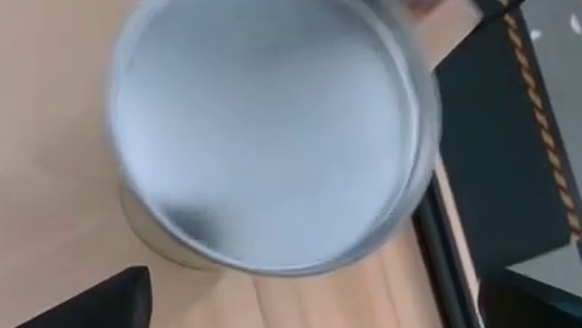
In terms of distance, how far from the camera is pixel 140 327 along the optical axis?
96 millimetres

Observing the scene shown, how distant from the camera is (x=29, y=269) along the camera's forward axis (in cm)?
16.6

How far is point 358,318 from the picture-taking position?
353 mm

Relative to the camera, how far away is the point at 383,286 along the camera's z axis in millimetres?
364

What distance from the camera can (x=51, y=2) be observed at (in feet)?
0.61

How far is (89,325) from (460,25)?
0.22 meters

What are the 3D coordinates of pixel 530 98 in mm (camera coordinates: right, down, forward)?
(730, -197, 1538)

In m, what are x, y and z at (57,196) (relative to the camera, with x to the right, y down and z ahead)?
(-0.084, 0.012, 0.174)

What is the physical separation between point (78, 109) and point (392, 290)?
0.27m

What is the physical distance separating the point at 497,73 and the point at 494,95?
6.9 centimetres

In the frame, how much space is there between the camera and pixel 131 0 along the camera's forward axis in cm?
19.7

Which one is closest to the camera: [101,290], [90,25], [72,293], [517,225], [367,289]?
[101,290]

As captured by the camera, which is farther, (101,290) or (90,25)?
(90,25)

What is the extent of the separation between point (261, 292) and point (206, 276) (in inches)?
6.19

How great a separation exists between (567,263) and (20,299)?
162.8 centimetres

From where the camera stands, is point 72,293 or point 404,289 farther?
point 404,289

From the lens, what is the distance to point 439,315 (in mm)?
373

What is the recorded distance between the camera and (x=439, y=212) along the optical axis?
0.37 metres

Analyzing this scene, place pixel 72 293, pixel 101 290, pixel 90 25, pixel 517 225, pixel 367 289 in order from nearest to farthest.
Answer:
pixel 101 290 → pixel 72 293 → pixel 90 25 → pixel 367 289 → pixel 517 225

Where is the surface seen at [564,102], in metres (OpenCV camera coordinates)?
(0.852, -0.188, 1.575)

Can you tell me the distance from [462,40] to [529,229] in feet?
4.54

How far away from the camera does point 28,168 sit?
0.17 m
